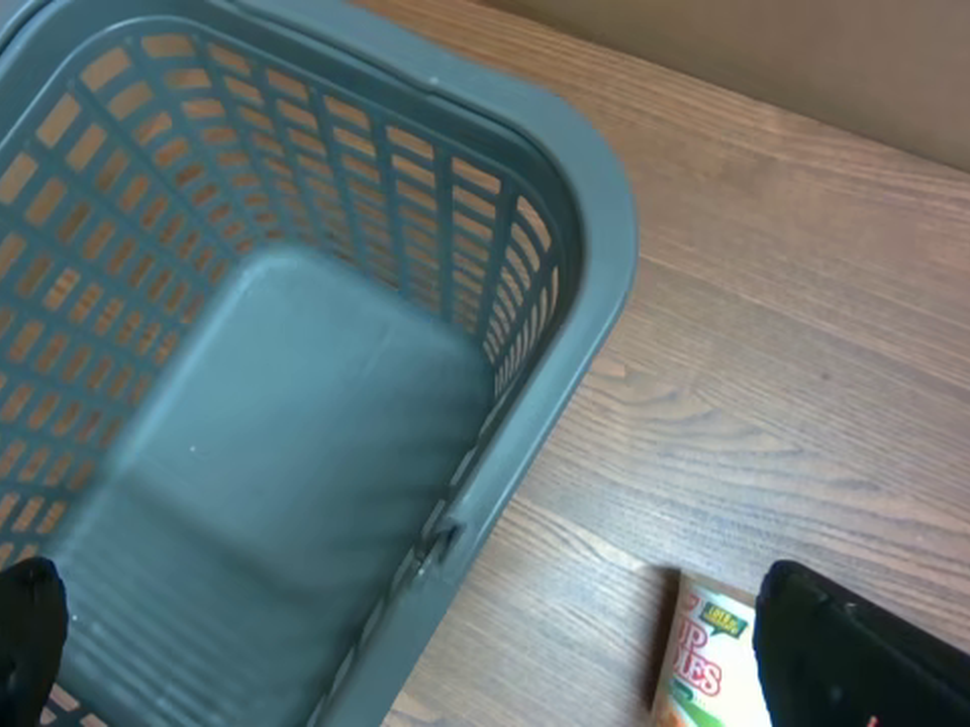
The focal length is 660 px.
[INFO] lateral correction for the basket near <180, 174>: left
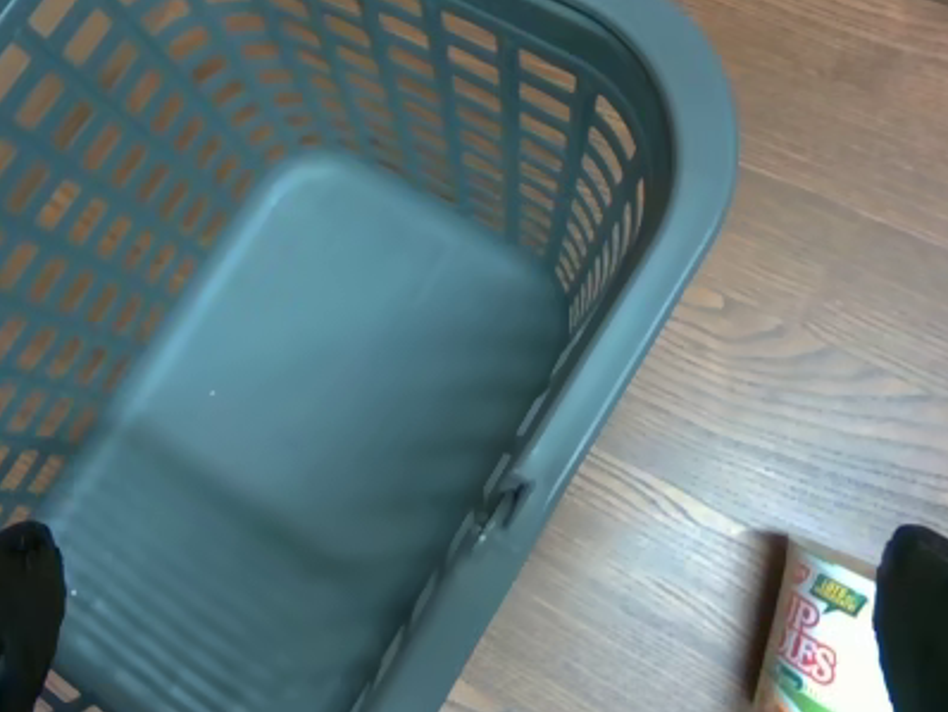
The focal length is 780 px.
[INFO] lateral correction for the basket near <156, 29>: left
